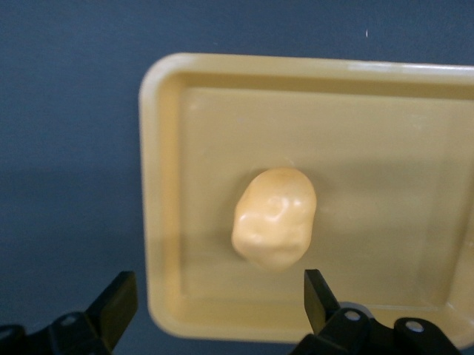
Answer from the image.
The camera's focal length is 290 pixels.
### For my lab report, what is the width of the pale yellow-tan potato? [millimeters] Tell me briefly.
About 68 millimeters across.

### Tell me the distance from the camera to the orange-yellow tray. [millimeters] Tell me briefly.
250 millimeters, roughly.

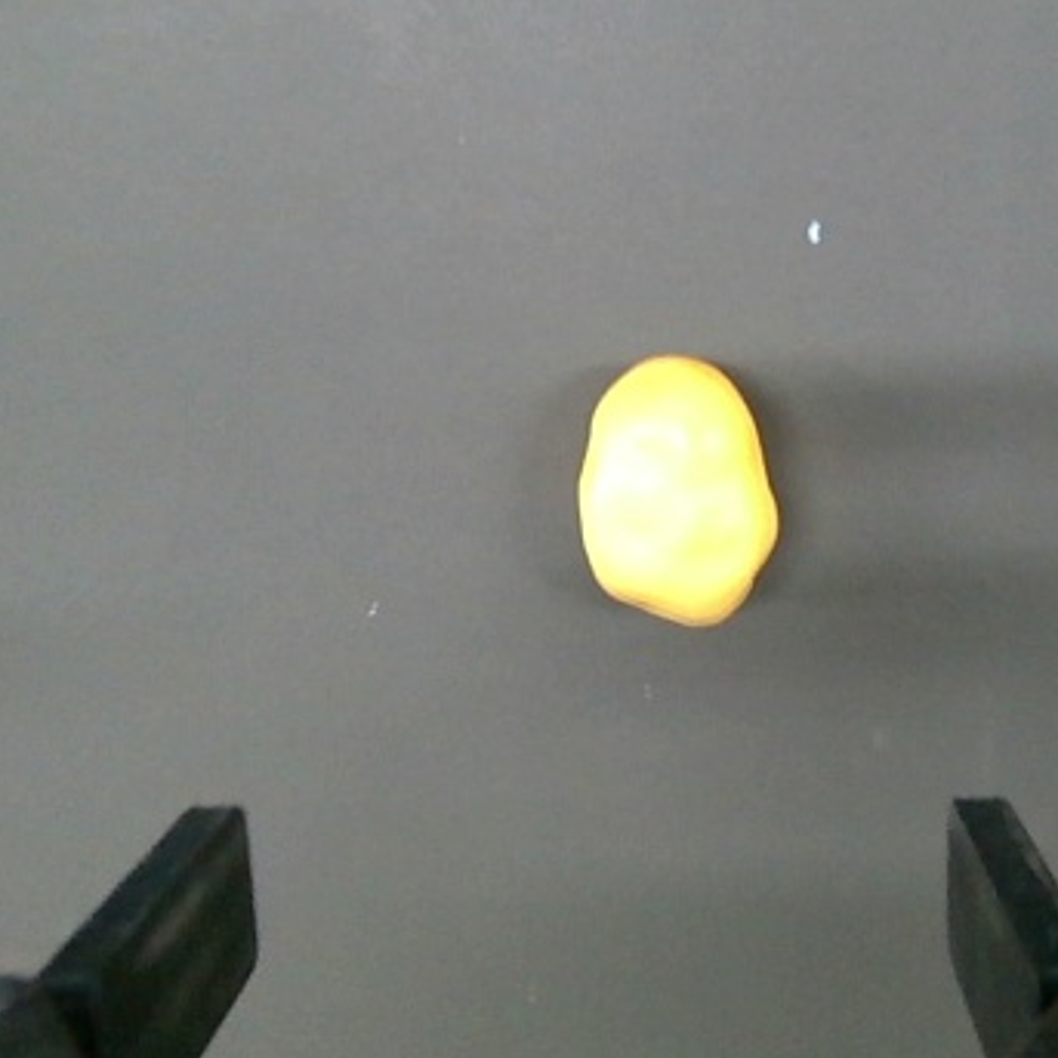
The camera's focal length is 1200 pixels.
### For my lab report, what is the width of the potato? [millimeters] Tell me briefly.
About 70 millimeters across.

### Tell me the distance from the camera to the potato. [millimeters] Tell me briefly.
396 millimeters, roughly.

